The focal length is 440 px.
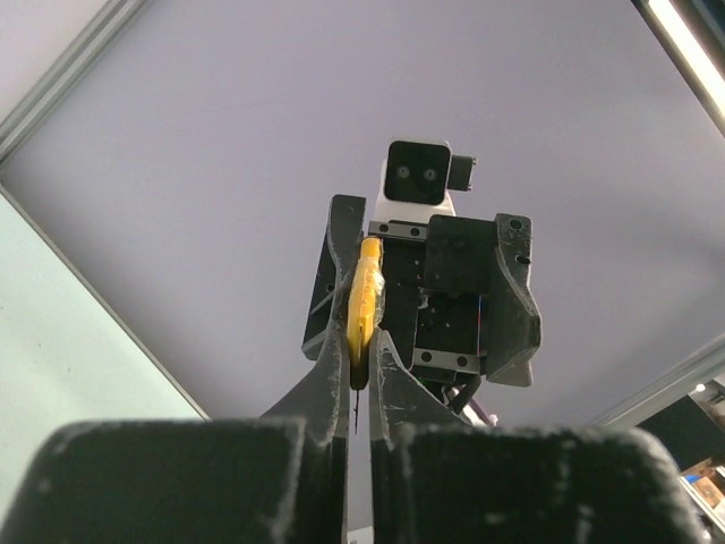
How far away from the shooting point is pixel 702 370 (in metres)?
0.732

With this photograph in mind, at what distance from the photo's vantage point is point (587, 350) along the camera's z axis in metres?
0.759

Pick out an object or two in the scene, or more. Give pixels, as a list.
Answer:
- yellow-and-black utility knife [364,289]

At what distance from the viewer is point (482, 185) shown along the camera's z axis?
717 millimetres

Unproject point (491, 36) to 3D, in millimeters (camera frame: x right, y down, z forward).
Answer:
(191, -366, 673)

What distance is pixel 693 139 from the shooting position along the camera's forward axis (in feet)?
2.222

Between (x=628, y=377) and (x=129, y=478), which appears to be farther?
(x=628, y=377)

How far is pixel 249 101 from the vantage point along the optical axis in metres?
0.720

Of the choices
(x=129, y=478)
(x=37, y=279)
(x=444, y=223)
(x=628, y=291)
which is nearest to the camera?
(x=129, y=478)

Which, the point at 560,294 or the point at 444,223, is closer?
the point at 444,223

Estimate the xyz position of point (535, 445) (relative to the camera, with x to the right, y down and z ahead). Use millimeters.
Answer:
(13, 13, 33)

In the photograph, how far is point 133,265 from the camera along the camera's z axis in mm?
791

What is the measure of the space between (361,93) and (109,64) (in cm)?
42.3

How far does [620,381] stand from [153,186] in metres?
0.879

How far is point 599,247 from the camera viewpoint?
722 millimetres

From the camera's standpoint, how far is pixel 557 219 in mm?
718

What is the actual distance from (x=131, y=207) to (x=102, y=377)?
0.976ft
